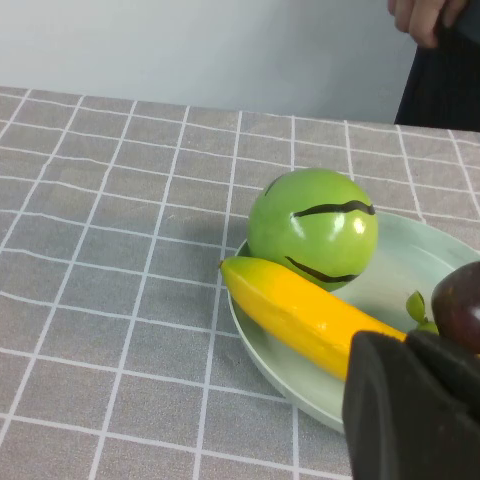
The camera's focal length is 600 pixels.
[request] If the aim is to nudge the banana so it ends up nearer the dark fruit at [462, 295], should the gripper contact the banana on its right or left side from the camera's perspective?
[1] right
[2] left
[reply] [2]
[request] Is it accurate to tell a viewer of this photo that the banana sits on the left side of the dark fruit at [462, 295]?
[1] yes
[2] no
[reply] [1]
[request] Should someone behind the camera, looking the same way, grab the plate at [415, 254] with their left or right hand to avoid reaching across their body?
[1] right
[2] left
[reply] [1]
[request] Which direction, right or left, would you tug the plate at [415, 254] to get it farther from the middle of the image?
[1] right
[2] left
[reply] [1]
